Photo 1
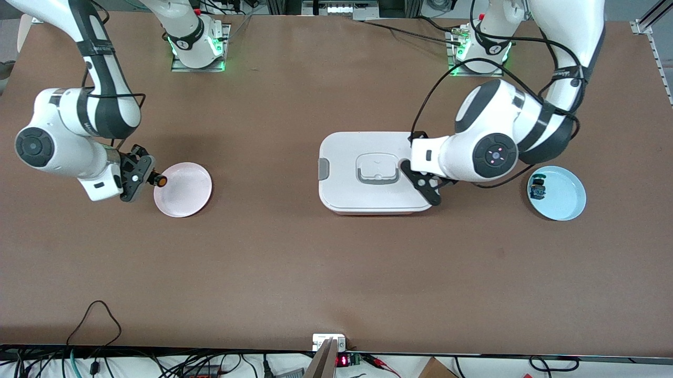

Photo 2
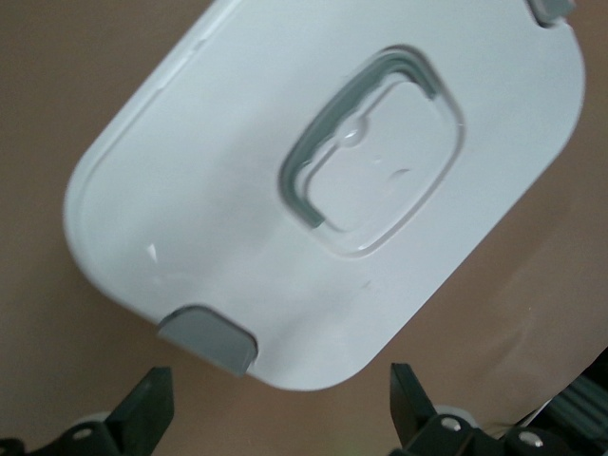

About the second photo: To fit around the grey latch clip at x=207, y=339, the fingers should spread 3.1 cm.
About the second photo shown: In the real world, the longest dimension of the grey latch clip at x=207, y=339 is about 6.5 cm.
